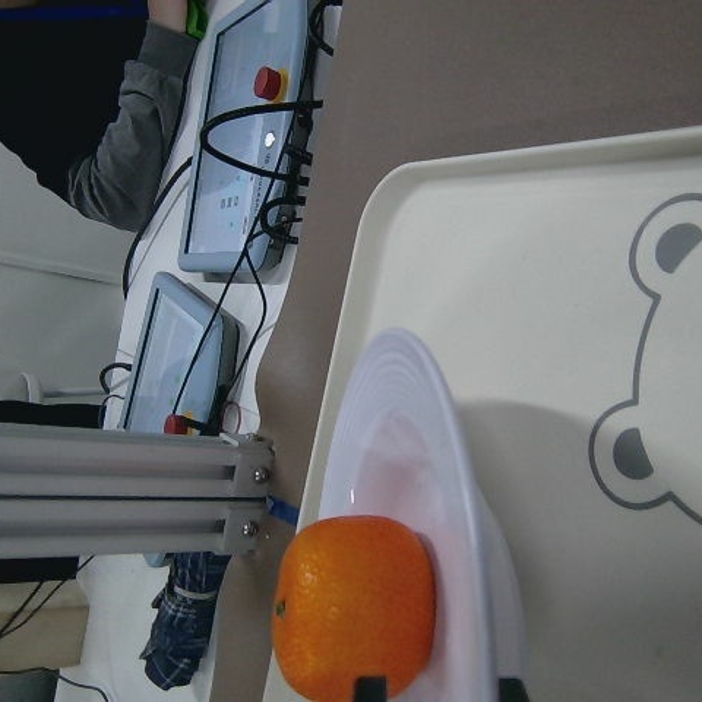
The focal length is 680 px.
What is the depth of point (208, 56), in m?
0.814
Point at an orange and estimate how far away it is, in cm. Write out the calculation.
Location: (354, 598)
Opposite edges: (274, 609), (433, 609)
Span in the image = 433 − 274 = 159 px
Actual span ≈ 4.6 cm
Depth = focal length × actual span / span in the image = 680 × 4.6 / 159 = 19.7 cm
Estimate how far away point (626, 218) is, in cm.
23.8
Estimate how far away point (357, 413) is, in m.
0.311
